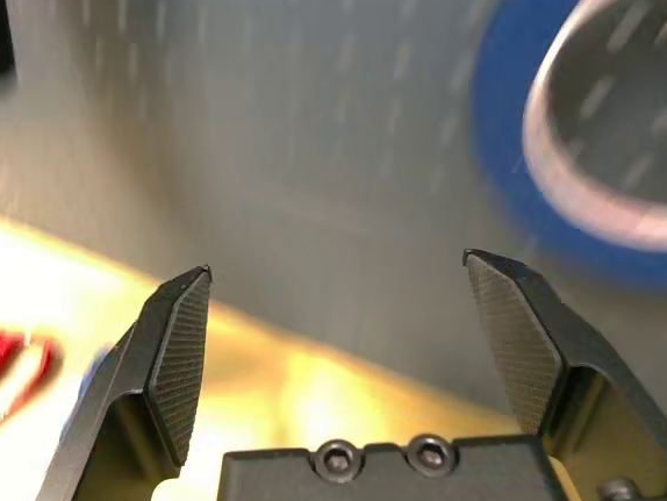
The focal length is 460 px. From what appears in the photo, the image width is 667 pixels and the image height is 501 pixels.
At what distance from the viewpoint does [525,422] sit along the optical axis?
0.10m

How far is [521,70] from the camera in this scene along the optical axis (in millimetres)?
179

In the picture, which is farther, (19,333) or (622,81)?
(19,333)

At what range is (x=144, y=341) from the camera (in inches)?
3.54

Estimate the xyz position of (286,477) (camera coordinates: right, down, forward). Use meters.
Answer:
(-0.006, 0.031, 0.063)

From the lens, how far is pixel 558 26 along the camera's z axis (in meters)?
0.17

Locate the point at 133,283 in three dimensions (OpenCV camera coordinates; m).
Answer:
(-0.166, 0.027, 0.371)

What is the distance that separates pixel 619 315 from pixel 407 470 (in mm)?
253

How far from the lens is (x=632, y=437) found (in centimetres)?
7.2

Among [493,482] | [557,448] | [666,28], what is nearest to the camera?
[493,482]

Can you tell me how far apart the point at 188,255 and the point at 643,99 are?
291 millimetres

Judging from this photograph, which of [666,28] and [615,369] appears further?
[666,28]

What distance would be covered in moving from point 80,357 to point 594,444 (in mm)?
329

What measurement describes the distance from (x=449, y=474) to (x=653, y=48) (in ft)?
0.63

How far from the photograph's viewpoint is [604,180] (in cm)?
21.2

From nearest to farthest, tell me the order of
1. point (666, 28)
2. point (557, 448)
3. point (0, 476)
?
1. point (557, 448)
2. point (666, 28)
3. point (0, 476)

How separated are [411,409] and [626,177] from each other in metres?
0.20

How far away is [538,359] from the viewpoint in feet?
0.30

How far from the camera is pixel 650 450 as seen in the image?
6.8 centimetres

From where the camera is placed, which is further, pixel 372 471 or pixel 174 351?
pixel 174 351

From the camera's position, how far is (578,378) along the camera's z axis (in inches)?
3.22

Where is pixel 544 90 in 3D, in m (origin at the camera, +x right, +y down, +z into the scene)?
(0.085, -0.065, 0.186)

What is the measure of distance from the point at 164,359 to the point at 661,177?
221 mm
